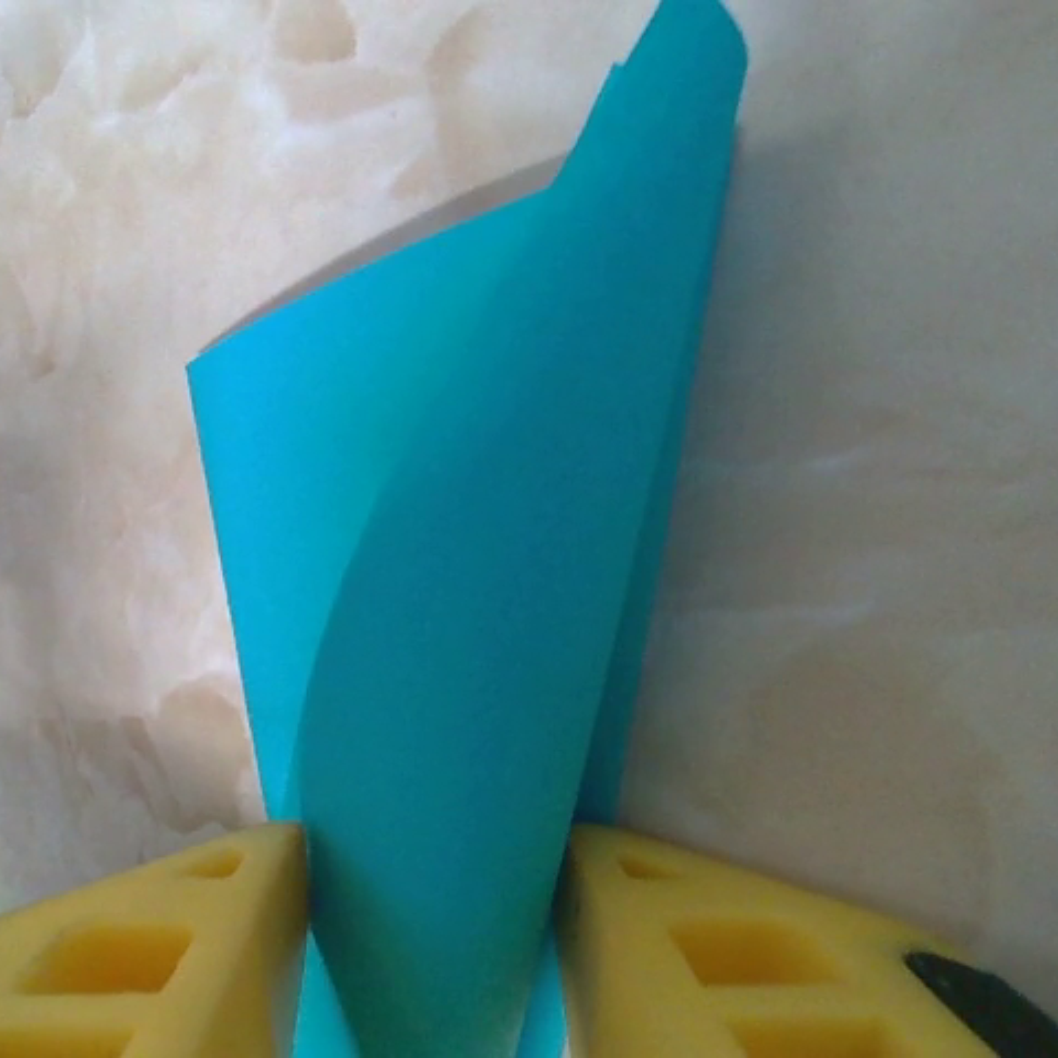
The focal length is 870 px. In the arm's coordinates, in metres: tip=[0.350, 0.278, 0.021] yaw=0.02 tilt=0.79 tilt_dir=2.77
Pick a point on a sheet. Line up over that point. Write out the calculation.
Sheet: pixel (452, 574)
Spot straight below the gripper: (436, 866)
Gap right in the image ~ 0.009 m
Gap up in the image ~ 0.035 m
Image right, in the arm's axes = (cos(yaw), sin(yaw)) = (cos(0.02), sin(0.02)) = (1.000, 0.020)
Image up, in the arm's axes = (-sin(yaw), cos(yaw)) = (-0.020, 1.000)
Move = gap right * image right + gap up * image up = 0.009 * (1.000, 0.020) + 0.035 * (-0.020, 1.000) = (0.008, 0.035) m
Target = tip + move = (0.350, 0.278) + (0.008, 0.035) = (0.358, 0.313) m
Distance to move = sqrt(0.008**2 + 0.035**2) = 0.036 m
Lined up before the move (within 0.02 m)? 0.036 >= 0.02, so no
